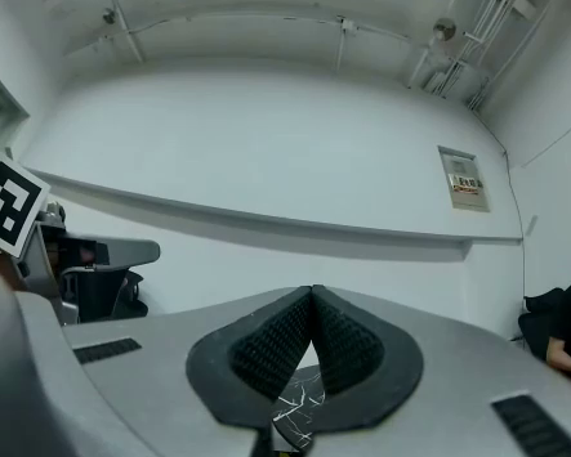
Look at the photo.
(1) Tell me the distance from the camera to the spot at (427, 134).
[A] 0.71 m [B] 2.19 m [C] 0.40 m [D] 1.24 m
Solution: [D]
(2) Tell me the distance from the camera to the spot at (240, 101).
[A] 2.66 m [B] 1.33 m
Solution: [B]
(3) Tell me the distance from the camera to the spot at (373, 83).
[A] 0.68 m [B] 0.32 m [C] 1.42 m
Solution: [C]
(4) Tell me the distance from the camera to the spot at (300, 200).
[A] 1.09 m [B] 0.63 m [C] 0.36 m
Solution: [A]
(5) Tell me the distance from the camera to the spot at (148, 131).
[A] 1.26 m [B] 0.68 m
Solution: [A]
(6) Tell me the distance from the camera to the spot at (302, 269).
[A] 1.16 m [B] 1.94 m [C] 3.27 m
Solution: [A]
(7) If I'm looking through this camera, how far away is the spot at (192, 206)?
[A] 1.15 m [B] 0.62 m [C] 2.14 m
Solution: [A]
